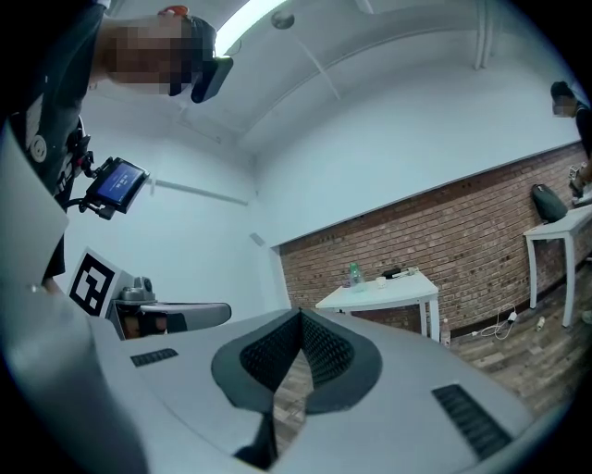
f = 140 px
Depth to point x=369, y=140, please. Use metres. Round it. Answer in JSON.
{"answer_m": 1.21}
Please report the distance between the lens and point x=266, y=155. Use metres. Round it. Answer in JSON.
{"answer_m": 2.12}
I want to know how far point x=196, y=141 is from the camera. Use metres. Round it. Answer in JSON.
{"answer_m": 1.48}
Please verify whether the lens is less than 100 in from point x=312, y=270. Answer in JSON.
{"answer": true}
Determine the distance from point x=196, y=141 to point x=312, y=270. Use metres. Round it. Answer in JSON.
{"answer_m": 2.41}
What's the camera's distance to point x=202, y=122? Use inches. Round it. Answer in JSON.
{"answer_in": 59}
